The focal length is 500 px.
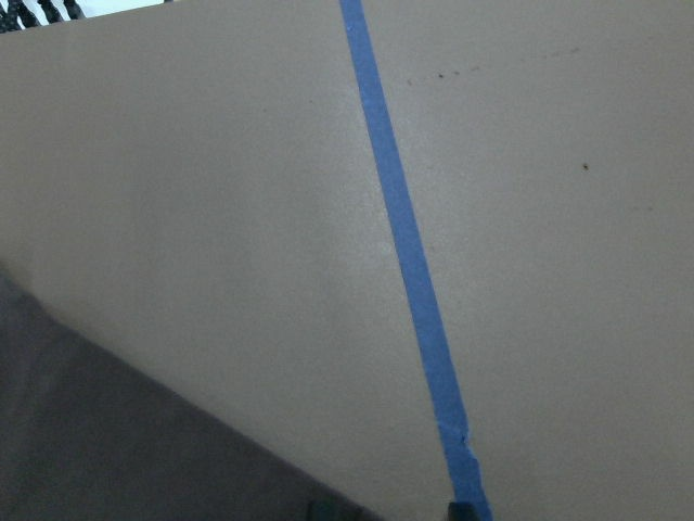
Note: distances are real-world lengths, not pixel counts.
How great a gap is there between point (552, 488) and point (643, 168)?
0.422 ft

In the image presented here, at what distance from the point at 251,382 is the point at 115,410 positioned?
0.158 ft

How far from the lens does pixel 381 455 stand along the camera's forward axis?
165mm

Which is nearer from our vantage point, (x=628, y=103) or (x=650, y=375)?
(x=650, y=375)

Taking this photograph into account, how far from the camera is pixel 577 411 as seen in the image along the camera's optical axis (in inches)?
6.56

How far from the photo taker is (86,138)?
223mm

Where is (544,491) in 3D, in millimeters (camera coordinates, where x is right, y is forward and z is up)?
(62, 158, -73)

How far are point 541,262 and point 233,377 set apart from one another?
12.1 centimetres

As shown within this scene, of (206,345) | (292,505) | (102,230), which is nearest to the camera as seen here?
(292,505)

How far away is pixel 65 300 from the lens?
193 millimetres

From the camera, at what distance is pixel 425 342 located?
179 mm

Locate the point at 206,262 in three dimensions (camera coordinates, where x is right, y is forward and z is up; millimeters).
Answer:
(-55, 196, -1)

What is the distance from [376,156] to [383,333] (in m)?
0.076

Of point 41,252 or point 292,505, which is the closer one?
point 292,505

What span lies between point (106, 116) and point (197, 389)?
0.134 metres

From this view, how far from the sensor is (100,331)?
187 mm

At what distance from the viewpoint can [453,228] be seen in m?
0.196

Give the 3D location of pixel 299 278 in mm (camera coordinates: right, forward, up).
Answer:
(-18, 191, -7)

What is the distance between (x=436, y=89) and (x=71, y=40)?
0.180 m

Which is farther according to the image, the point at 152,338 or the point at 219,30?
the point at 219,30

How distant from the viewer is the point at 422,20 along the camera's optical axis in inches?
9.39

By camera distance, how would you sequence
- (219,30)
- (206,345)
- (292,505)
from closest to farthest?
(292,505) → (206,345) → (219,30)

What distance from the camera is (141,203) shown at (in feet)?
0.683
